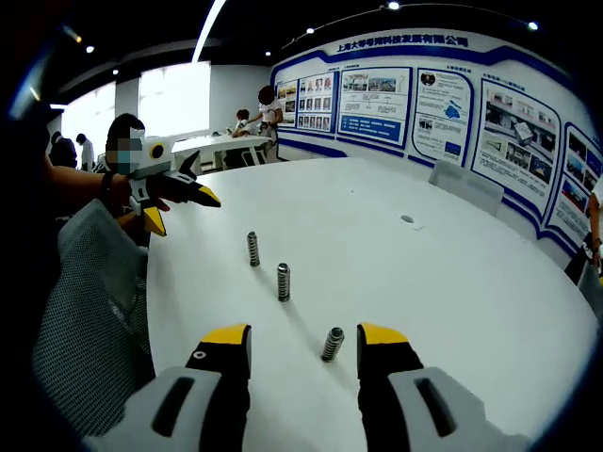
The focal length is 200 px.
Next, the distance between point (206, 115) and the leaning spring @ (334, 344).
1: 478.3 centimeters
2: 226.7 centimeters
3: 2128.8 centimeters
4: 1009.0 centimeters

1

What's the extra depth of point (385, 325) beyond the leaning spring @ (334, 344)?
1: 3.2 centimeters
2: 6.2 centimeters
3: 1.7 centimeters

2

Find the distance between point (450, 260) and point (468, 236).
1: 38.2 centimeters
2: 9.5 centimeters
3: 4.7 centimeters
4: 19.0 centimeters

4

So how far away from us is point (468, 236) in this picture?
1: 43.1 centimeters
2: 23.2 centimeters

1

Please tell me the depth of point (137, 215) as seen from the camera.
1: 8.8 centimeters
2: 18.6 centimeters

2

